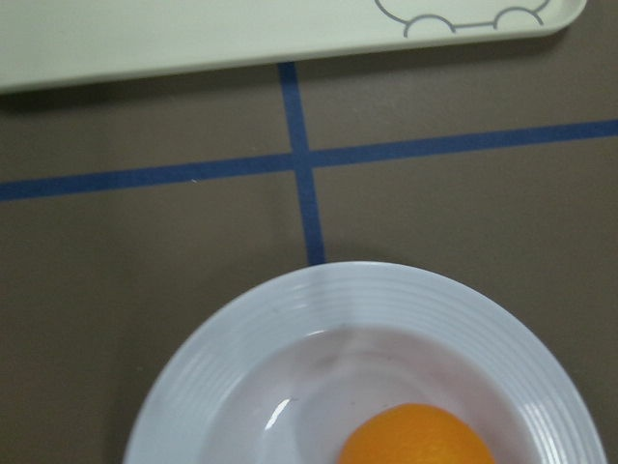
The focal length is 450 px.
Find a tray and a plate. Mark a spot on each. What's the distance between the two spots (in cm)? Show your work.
Tray: at (56, 43), depth ≈ 24.6 cm
Plate: at (329, 345), depth ≈ 21.2 cm
Offset in the image plane ≈ 21.7 cm
Depth offset = 24.6 - 21.2 = 3.4 cm
Straight-line distance = sqrt(offset in the image plane^2 + depth offset^2) = sqrt(21.7^2 + 3.4^2) = 22.0 cm
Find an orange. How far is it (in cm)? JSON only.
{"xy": [408, 434], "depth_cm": 19.5}
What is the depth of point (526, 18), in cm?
26.4
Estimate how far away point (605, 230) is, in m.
0.254
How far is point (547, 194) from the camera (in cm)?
25.5
